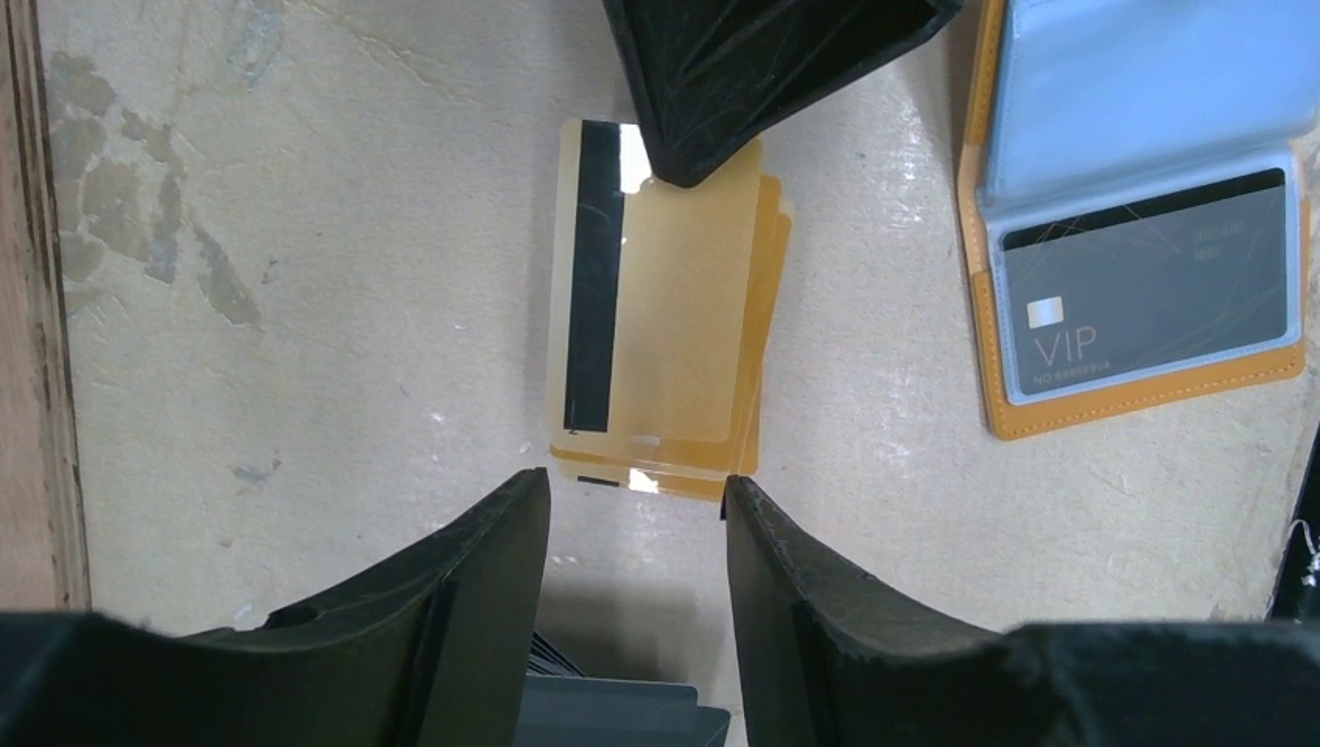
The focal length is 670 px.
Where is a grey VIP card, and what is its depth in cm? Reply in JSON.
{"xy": [1147, 280], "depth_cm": 20.8}
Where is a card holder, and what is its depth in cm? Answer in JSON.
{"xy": [1133, 213], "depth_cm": 20.3}
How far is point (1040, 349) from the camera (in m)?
0.214
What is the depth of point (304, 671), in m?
0.047
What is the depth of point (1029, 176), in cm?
19.3
